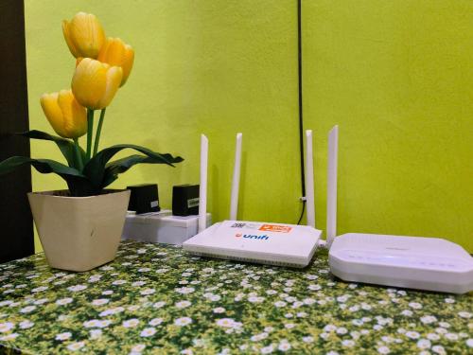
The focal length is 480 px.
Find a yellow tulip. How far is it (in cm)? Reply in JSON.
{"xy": [96, 83], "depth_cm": 63.9}
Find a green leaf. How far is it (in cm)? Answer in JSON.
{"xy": [109, 153], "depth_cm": 67.6}
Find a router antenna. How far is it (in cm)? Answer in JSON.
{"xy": [332, 186], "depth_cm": 70.2}
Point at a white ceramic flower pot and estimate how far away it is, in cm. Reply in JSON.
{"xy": [78, 227], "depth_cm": 64.4}
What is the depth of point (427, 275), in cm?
57.7
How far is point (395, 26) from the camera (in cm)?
75.9
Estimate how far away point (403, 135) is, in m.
0.766
